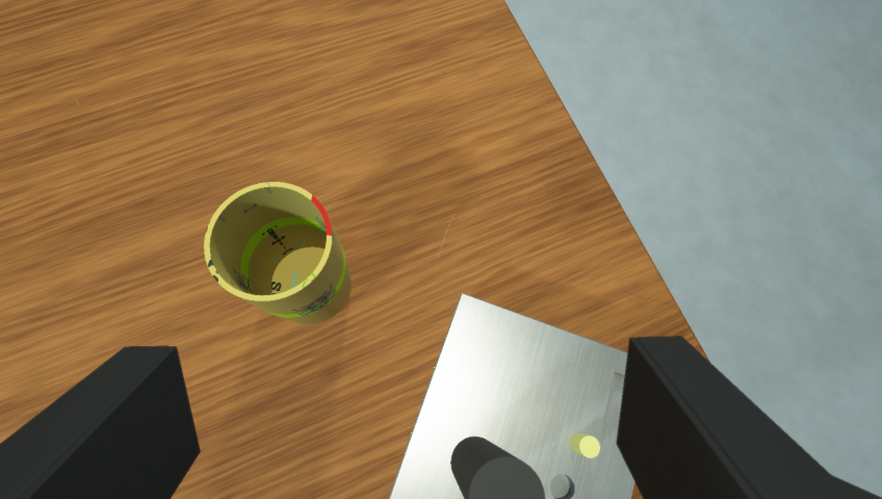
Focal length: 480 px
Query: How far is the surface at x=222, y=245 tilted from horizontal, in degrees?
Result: 90
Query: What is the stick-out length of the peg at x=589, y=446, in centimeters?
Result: 1.1
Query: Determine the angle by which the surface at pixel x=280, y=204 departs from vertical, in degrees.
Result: 1
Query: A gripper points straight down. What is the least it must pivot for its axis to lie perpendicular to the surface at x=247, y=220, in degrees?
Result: 89
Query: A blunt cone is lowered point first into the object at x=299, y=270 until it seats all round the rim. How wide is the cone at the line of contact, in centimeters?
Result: 3.8
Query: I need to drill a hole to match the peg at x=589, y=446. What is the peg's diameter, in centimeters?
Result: 0.7
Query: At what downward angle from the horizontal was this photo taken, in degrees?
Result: 73
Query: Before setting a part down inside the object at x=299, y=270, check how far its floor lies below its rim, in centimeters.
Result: 6.2
